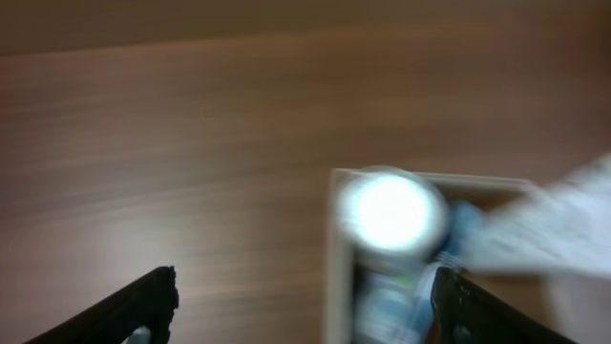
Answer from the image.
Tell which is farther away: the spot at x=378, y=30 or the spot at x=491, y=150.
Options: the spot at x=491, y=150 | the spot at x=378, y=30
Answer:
the spot at x=378, y=30
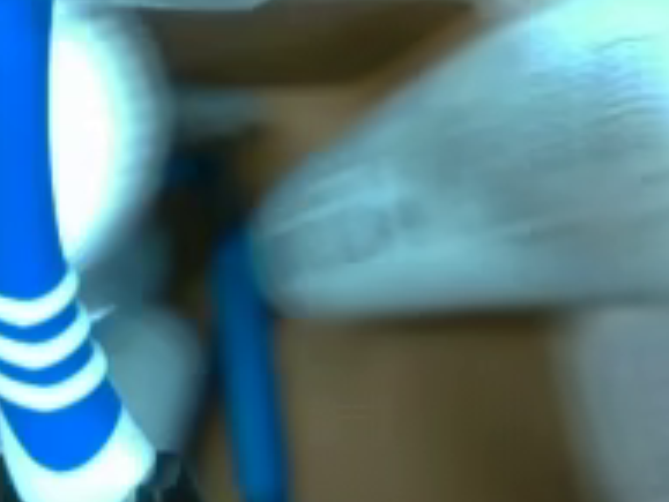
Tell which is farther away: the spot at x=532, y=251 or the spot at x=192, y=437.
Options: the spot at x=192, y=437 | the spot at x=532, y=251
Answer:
the spot at x=192, y=437
